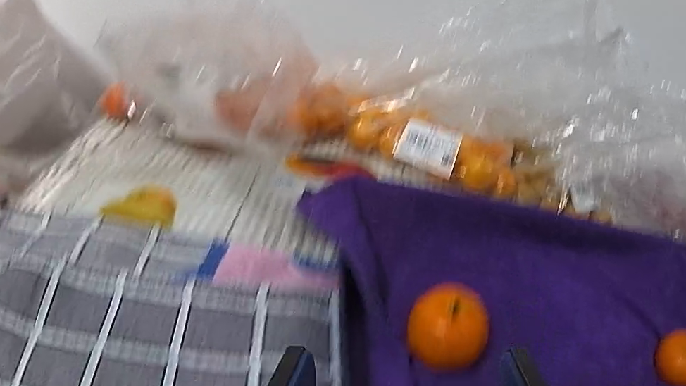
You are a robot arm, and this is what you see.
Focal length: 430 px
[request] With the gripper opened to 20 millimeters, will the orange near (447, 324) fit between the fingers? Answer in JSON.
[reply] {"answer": false}
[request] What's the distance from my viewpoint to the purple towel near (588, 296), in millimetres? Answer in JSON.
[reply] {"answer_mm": 315}
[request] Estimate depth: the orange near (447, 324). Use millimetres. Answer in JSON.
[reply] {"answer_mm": 209}
